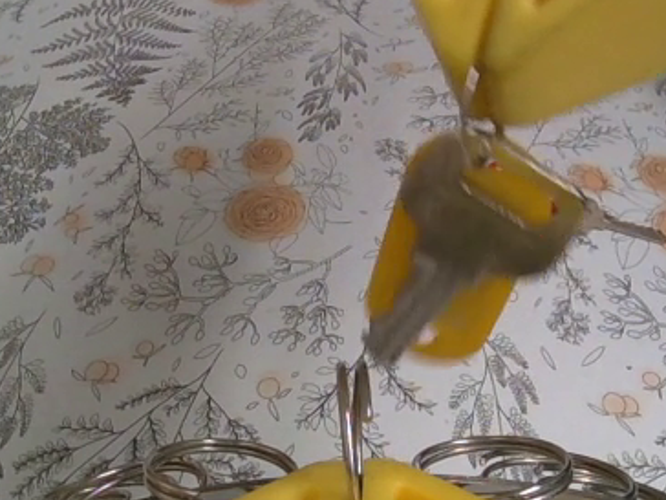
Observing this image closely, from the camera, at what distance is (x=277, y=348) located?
0.292 m

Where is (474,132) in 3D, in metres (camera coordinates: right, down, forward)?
(0.019, -0.015, 0.093)

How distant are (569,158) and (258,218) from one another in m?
0.164

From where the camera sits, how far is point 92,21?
46.4cm

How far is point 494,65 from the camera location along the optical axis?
0.084 meters

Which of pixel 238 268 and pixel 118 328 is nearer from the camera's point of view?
pixel 118 328

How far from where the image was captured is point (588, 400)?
0.896 feet

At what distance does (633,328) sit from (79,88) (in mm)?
324

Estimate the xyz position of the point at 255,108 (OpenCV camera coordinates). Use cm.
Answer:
(-4.4, -7.9, 39.9)

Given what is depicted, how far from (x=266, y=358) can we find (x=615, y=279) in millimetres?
156

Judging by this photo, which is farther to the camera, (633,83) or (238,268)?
(238,268)

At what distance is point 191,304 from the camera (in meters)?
0.307

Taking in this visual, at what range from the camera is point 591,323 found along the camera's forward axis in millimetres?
297

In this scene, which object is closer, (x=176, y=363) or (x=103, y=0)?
(x=176, y=363)

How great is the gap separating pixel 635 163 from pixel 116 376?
27.1 centimetres

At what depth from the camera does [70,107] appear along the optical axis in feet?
1.323

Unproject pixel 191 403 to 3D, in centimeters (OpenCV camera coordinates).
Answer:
(-5.4, 5.9, 27.6)

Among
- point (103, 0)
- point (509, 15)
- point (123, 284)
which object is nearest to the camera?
point (509, 15)

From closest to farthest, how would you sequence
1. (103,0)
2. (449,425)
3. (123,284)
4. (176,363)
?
(449,425) → (176,363) → (123,284) → (103,0)

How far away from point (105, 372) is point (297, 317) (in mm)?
80

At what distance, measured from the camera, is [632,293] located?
0.307 meters

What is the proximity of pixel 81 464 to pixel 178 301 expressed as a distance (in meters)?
0.078

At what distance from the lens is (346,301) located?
1.009 feet
